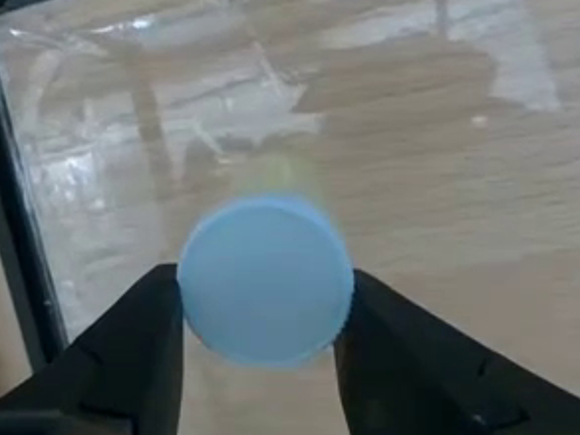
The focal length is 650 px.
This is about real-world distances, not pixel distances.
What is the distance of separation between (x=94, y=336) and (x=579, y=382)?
0.138 meters

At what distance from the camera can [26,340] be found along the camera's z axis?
0.212m

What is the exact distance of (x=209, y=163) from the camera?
0.558ft

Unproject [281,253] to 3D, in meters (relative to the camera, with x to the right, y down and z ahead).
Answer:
(-0.002, 0.005, 0.094)

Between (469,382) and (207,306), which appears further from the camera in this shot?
(207,306)

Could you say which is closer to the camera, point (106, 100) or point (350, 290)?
point (350, 290)

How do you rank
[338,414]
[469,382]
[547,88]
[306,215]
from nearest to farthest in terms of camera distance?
1. [469,382]
2. [306,215]
3. [547,88]
4. [338,414]

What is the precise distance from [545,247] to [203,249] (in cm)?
10.4

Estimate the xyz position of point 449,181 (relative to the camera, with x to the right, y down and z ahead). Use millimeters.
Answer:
(39, -9, 165)

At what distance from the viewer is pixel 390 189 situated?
167mm

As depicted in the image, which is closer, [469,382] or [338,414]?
[469,382]

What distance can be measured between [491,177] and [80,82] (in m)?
0.109

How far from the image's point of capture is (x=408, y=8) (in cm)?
15.7

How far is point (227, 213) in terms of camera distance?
0.093 metres

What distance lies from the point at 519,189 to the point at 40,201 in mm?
127

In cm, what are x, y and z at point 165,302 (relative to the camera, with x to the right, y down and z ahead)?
(-1.7, 1.2, 8.9)

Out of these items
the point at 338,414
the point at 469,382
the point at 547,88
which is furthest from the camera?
the point at 338,414

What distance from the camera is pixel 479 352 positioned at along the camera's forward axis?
80mm

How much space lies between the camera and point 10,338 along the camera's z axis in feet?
0.762

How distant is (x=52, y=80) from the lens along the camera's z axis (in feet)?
0.558

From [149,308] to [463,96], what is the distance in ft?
0.343

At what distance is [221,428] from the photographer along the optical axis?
185 mm
